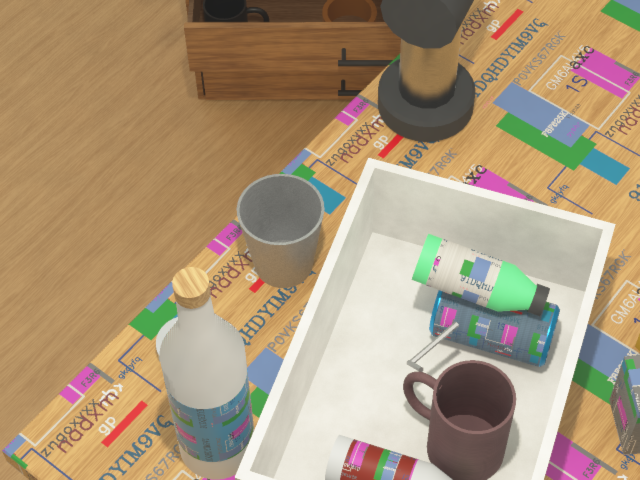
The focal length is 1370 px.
depth at the bottle located at 206,381 (meters) = 1.19
the hex key located at 431,345 / the can located at 496,328 distance (meters) = 0.08
camera depth of the hex key located at 431,345 (meters) = 1.33
